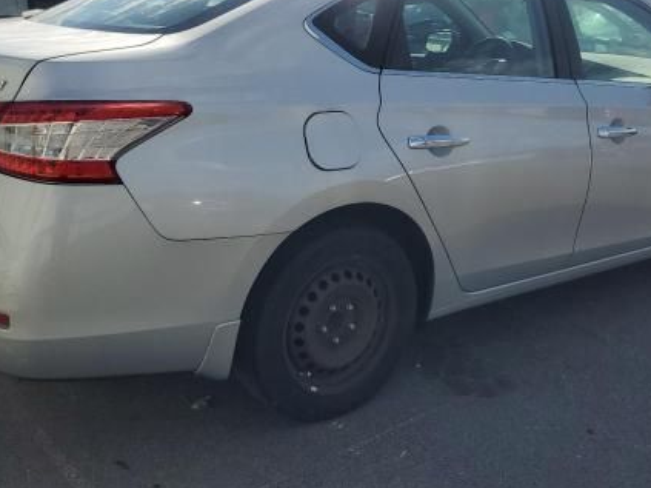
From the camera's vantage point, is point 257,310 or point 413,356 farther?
point 413,356

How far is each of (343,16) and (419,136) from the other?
0.50m

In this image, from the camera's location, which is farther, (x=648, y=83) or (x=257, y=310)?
(x=648, y=83)

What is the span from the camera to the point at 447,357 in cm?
354

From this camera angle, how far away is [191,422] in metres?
3.01

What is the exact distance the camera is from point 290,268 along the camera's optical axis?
2.66 meters

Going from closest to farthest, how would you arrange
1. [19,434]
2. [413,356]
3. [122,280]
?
[122,280]
[19,434]
[413,356]

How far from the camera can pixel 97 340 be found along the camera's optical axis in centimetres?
243

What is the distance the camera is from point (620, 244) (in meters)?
3.79

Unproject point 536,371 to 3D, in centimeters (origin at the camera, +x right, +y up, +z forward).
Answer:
(90, -54, 344)

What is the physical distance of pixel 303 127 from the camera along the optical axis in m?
2.56

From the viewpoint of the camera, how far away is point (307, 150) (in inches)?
101

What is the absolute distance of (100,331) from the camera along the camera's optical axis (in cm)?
242

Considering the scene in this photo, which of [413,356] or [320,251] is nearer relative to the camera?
[320,251]

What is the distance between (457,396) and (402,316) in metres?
0.44

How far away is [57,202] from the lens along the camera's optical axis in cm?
224

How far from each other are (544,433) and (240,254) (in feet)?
4.41

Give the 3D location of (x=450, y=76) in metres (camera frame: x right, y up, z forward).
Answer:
(0.47, 0.63, 2.99)

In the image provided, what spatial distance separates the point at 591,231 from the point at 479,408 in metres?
1.03

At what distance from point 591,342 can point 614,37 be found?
4.73 feet

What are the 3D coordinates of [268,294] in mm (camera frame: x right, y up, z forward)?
(-187, -166, 2667)

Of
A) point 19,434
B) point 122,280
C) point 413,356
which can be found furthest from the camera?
point 413,356

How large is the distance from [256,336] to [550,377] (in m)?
1.39
